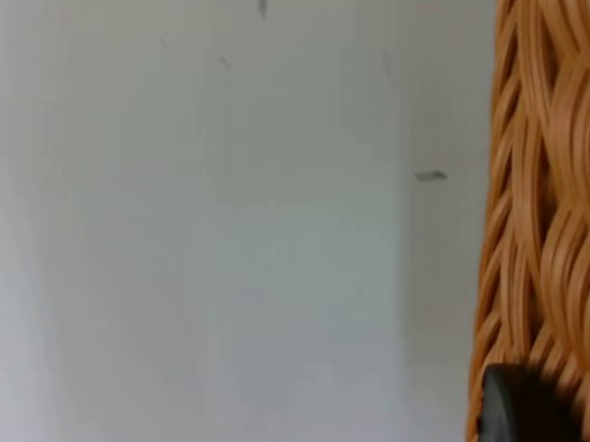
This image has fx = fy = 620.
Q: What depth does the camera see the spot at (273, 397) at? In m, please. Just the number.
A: 0.260
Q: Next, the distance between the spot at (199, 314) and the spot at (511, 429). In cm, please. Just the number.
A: 14.7
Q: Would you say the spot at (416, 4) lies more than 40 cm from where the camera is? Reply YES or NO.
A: NO
